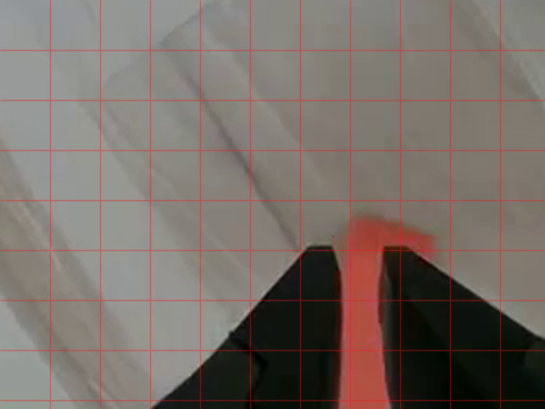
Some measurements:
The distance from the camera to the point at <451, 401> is 0.073 m.
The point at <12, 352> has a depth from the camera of 0.186 m.
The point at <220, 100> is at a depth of 0.169 m.
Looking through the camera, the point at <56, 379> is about 0.185 m away.
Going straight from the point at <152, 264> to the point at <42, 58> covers 0.057 m.
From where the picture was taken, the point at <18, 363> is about 0.186 m away.
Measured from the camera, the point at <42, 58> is 0.173 m away.
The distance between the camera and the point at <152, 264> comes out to 0.177 m.
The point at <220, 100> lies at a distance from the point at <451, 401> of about 0.110 m.
